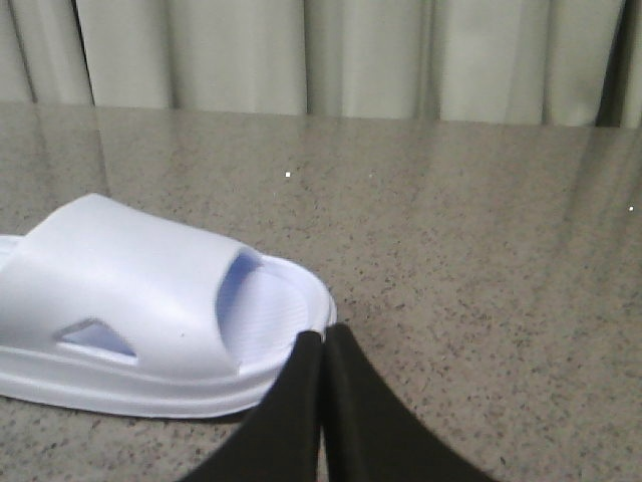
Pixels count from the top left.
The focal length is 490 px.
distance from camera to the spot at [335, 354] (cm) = 9.7
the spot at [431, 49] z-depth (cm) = 58.8
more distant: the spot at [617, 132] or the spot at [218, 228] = spot at [617, 132]
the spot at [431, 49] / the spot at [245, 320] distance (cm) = 48.2
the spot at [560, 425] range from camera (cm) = 19.6
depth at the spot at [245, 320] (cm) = 21.2
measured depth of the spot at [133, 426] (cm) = 19.0
